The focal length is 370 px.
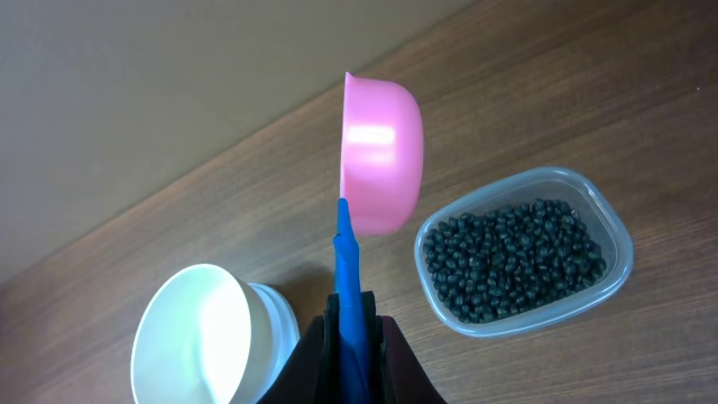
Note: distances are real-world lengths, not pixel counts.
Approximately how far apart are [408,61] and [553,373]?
0.413 m

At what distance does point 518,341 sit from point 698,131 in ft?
0.840

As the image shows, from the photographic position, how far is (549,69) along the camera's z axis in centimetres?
42.0

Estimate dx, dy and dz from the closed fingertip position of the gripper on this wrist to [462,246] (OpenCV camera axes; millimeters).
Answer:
(96, 5, 230)

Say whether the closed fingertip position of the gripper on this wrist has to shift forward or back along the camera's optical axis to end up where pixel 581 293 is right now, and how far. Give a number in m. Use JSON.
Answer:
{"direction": "forward", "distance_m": 0.178}

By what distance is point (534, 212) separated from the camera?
1.119 ft

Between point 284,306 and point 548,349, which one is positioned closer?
point 548,349

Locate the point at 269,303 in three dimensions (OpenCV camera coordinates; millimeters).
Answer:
(-100, 120, 426)

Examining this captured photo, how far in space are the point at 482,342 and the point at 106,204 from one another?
2.201 ft

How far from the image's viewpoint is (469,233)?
0.330 m

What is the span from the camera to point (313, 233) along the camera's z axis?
47.9 centimetres

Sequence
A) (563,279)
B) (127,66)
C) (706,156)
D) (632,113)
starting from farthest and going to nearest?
(127,66)
(632,113)
(706,156)
(563,279)

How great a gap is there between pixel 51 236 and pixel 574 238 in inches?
34.32

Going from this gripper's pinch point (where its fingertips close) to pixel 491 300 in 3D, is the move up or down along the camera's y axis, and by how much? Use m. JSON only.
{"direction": "down", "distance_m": 0.047}

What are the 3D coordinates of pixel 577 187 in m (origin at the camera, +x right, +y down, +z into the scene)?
(0.184, -0.011, 0.300)

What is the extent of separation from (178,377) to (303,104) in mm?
408

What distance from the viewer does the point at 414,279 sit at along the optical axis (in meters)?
0.400

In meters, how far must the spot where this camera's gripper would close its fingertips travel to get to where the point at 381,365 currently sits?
0.021

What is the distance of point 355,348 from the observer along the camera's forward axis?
0.257ft

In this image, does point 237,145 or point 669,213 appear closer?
point 669,213

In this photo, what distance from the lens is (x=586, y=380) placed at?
1.003 ft

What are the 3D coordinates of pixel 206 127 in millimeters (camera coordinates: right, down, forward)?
(-233, -116, 571)

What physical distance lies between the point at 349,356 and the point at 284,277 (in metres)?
0.413

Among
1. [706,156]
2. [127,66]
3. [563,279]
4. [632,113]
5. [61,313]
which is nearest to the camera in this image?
[563,279]

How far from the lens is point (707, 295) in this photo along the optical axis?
0.958 ft

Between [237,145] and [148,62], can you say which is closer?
[148,62]

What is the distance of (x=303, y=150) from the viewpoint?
539 millimetres
